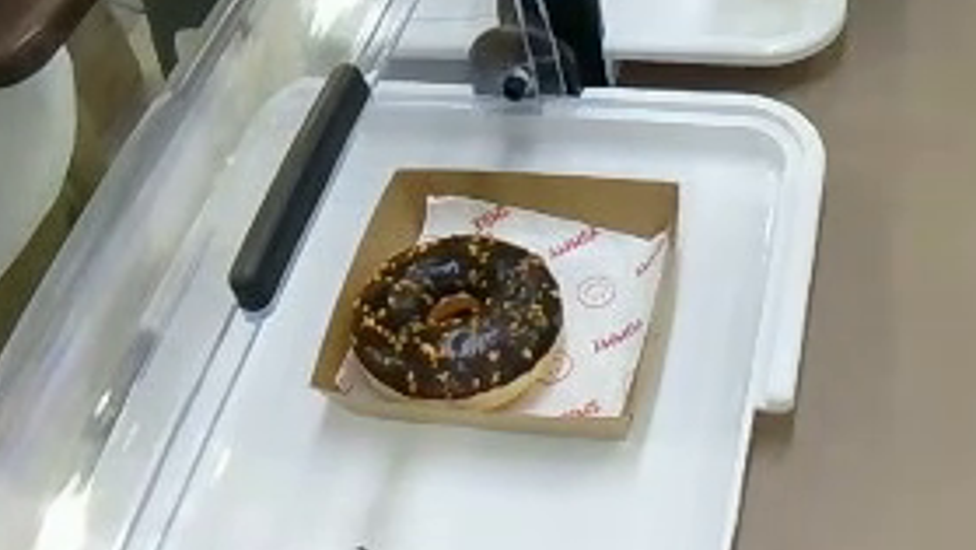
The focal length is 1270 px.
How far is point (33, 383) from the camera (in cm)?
38.0
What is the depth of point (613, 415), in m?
0.523
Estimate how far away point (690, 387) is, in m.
0.532
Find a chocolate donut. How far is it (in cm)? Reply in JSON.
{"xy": [460, 320], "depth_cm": 54.7}
